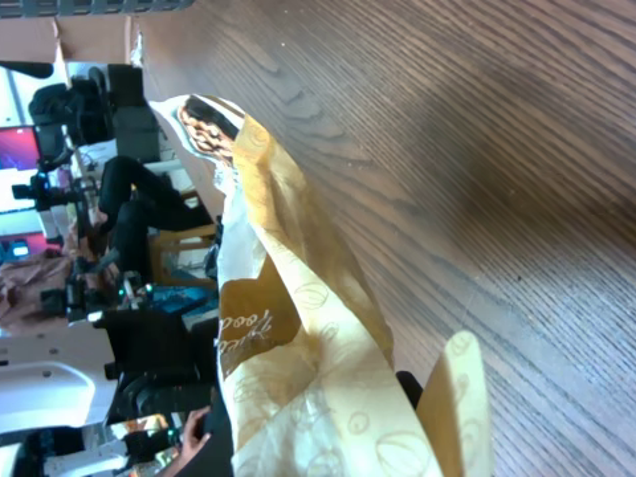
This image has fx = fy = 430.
Estimate the real-world distance between the spot at <528, 425> and the spot at <493, 347>. Answer in cm.
4.1 centimetres
Okay, how far behind the spot at <383, 296> does the spot at <82, 52> sit (cm)?
39.5 centimetres
For the spot at <528, 425> and the spot at <378, 213>, which is farther from the camera?
the spot at <378, 213>
What's the distance from my viewpoint to the spot at <551, 51> (cm)?
16.2 centimetres
Please compare the spot at <115, 179> and the spot at <493, 347> and say which is nearer to the camera.
the spot at <493, 347>
